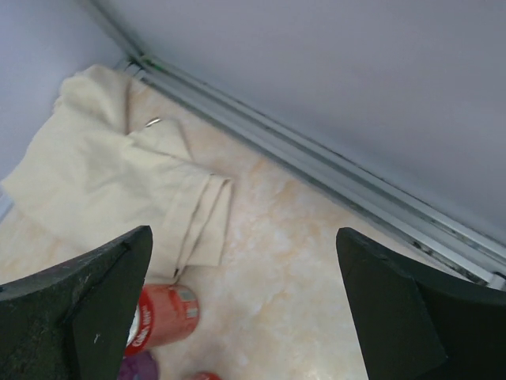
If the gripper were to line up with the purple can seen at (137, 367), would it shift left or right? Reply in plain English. In this image, the purple can seen at (137, 367) sits on the gripper's left.
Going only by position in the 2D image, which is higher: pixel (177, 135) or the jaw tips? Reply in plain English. In the 2D image, pixel (177, 135) appears higher than the jaw tips.
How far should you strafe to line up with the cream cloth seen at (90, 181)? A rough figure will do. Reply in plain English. Laterally, the cream cloth lies away from the gripper tips by 214 millimetres left.
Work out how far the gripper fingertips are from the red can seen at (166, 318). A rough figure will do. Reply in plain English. The red can seen at (166, 318) lies roughly 201 millimetres from the fingertips.
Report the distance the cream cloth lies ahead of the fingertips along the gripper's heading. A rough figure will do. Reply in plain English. Depth-wise, along the approach, the cream cloth lies in front of the fingers by 197 millimetres.
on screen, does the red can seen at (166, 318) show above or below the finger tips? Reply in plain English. The red can seen at (166, 318) appears below the finger tips in the image.
